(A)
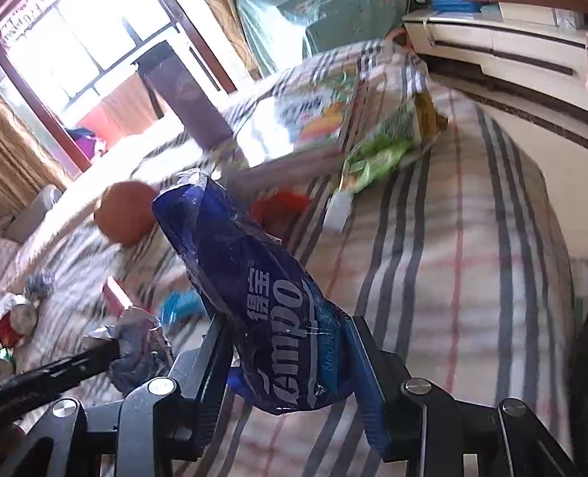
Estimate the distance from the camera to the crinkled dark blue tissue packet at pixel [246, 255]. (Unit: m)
0.115
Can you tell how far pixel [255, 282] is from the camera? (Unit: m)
0.114
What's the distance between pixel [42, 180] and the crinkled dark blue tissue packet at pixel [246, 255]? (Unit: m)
2.776
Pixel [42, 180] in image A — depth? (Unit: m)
2.048
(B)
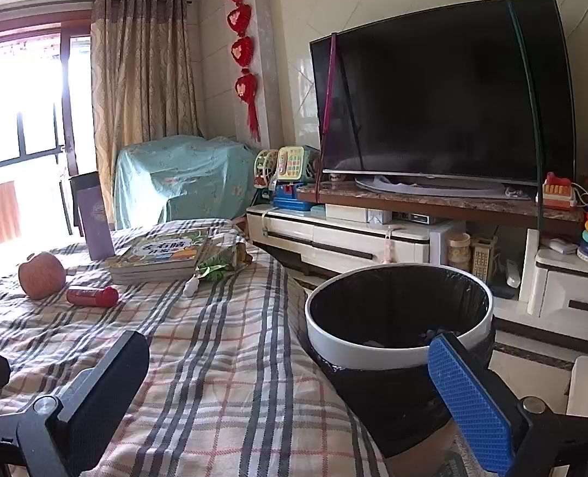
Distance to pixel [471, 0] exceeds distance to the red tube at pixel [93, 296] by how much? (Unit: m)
0.618
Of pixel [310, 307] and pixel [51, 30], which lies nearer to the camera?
pixel [310, 307]
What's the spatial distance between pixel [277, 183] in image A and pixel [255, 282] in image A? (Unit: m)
0.217
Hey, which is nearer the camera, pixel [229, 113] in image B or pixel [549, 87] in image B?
pixel [549, 87] in image B
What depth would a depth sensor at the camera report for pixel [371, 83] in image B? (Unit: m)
1.383
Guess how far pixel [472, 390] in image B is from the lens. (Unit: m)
0.074
